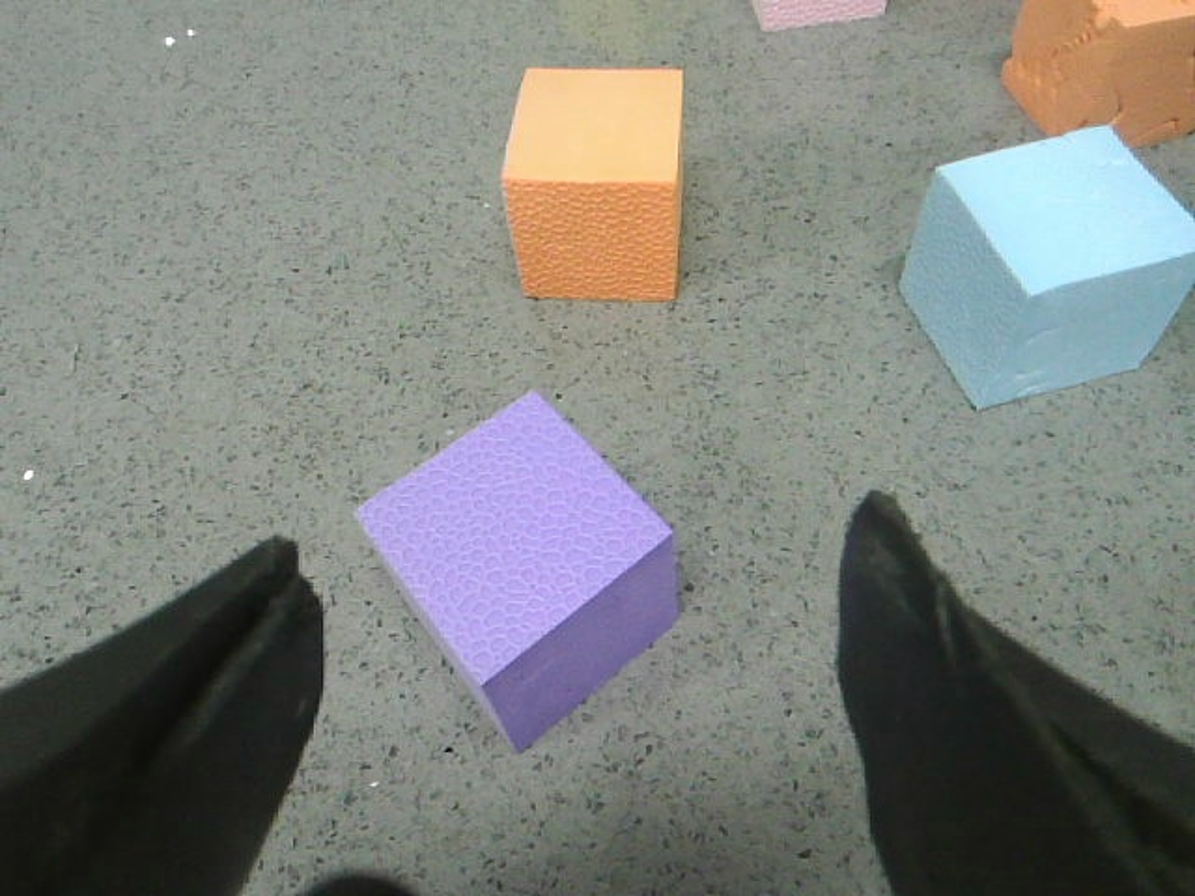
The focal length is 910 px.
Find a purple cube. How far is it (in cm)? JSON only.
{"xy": [533, 560], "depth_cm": 22.6}
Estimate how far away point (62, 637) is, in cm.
28.7
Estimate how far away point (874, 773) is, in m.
0.102
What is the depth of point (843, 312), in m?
0.341
